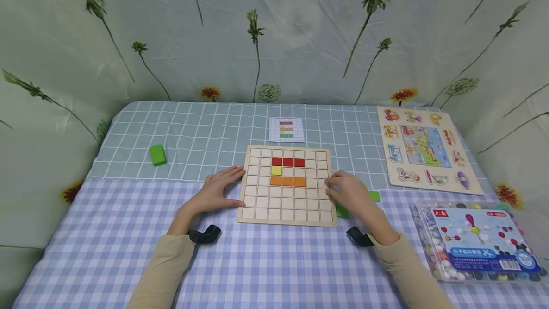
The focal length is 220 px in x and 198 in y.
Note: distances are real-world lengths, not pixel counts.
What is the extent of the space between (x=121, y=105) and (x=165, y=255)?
0.557 meters

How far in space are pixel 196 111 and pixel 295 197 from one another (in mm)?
411

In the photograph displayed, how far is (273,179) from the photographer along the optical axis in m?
0.533

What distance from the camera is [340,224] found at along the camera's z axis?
0.481 m

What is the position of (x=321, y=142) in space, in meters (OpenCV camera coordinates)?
(0.132, -0.038, 0.604)

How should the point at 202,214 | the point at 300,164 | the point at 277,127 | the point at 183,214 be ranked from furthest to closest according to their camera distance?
the point at 277,127
the point at 300,164
the point at 202,214
the point at 183,214

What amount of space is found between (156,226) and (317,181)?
37.9cm

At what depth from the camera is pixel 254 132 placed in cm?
61.6

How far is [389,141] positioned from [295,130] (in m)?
0.266

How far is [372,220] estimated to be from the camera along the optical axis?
1.288 ft

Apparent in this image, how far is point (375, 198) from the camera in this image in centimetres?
51.8

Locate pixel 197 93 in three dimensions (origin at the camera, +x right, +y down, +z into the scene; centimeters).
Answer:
(-25.4, -22.1, 71.1)

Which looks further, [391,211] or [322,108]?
[322,108]

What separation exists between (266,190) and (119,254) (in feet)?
1.072

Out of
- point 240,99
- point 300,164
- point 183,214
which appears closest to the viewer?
point 183,214

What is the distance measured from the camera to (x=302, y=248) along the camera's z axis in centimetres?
45.5

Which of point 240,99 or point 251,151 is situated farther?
point 240,99

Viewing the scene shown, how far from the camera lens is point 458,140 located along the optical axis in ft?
1.995

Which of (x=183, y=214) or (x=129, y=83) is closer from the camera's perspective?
(x=183, y=214)

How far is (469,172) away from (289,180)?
0.468 m

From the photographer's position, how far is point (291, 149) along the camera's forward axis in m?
0.585

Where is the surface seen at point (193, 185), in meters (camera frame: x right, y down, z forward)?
(-0.196, 0.082, 0.527)

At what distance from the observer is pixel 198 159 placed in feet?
1.847
